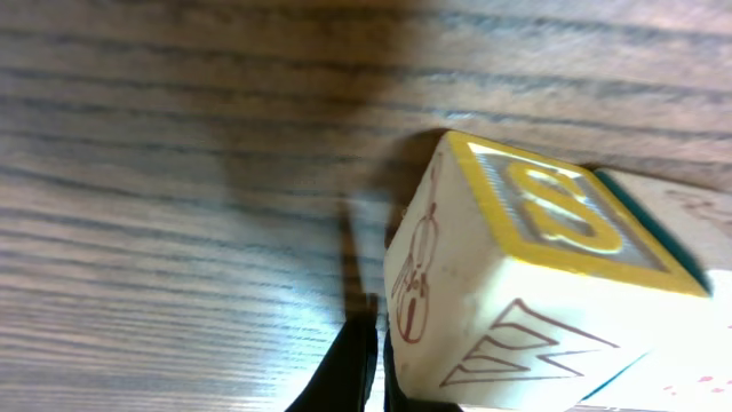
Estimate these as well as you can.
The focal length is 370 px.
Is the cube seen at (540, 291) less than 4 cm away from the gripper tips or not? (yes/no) No
